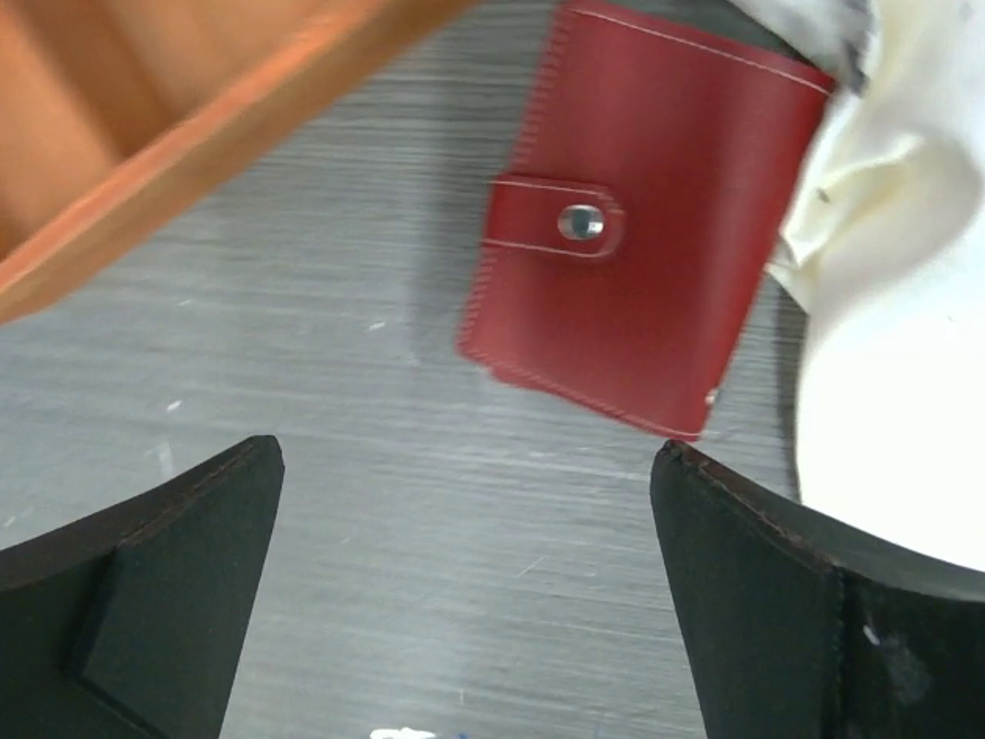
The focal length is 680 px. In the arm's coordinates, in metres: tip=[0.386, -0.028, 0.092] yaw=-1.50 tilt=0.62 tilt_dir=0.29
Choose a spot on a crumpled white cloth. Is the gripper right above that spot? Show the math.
Crumpled white cloth: at (977, 301)
Where the gripper would land: (495, 377)
Gap right in the picture ≈ 0.114 m
Gap up in the picture ≈ 0.031 m
Picture right, in the arm's axes = (cos(yaw), sin(yaw)) = (cos(-1.50), sin(-1.50)) = (0.071, -0.997)
Picture up, in the arm's axes = (-sin(yaw), cos(yaw)) = (0.997, 0.071)
Move = gap right × picture right + gap up × picture up = 0.114 × (0.071, -0.997) + 0.031 × (0.997, 0.071) = (0.039, -0.111) m
Goal = tip + move = (0.386, -0.028) + (0.039, -0.111) = (0.425, -0.139) m
Distance to move = √(0.039² + (-0.111)²) = 0.118 m
Lined up (within 0.02 m)? 0.118 ≥ 0.02, so no
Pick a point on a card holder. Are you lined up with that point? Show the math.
Card holder: at (649, 284)
Where the gripper would land: (495, 377)
Gap right in the picture ≈ 0.043 m
Gap up in the picture ≈ 0.030 m
Picture right, in the arm's axes = (cos(yaw), sin(yaw)) = (cos(-1.50), sin(-1.50)) = (0.071, -0.997)
Picture up, in the arm's axes = (-sin(yaw), cos(yaw)) = (0.997, 0.071)
Move = gap right × picture right + gap up × picture up = 0.043 × (0.071, -0.997) + 0.030 × (0.997, 0.071) = (0.033, -0.041) m
Goal = tip + move = (0.386, -0.028) + (0.033, -0.041) = (0.419, -0.069) m
Distance to move = √(0.033² + (-0.041)²) = 0.053 m
Lined up (within 0.02 m)? 0.053 ≥ 0.02, so no
